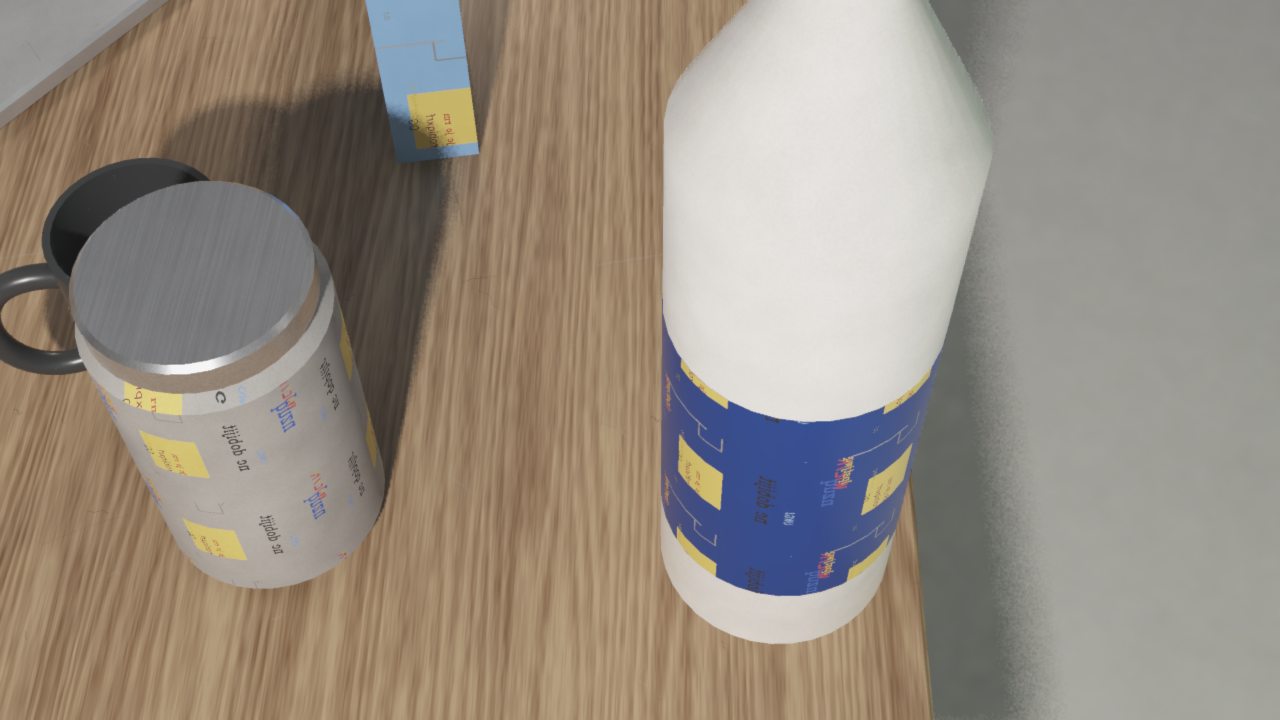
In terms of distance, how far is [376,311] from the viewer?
68.8cm

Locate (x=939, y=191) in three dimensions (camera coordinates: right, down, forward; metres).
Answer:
(0.076, -0.043, 0.409)

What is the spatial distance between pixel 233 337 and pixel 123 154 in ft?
0.911

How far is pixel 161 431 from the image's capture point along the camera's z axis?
0.518 meters

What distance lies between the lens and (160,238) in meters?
0.522

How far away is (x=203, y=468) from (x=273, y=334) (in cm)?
6.3

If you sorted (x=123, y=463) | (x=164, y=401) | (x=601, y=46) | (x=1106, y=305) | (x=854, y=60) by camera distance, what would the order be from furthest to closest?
(x=1106, y=305)
(x=601, y=46)
(x=123, y=463)
(x=164, y=401)
(x=854, y=60)

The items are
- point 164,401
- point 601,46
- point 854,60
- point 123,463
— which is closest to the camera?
point 854,60

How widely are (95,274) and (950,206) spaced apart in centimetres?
27.2

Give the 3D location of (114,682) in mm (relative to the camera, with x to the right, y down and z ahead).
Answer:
(-193, 118, 593)

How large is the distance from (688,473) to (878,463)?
6.4 cm

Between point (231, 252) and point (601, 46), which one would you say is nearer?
point (231, 252)

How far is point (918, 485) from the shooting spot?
1.516m

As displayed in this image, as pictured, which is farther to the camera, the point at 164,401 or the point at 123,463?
the point at 123,463

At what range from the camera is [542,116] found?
0.750 meters

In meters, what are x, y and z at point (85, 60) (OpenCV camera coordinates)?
(-0.264, -0.142, 0.768)

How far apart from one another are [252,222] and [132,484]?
0.167m

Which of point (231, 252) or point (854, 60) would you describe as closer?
point (854, 60)

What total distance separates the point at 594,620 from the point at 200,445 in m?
0.166

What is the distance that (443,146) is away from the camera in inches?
28.70

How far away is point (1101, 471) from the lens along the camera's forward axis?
152.3cm

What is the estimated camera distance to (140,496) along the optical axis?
0.637 m

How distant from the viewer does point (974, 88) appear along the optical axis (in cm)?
42.6
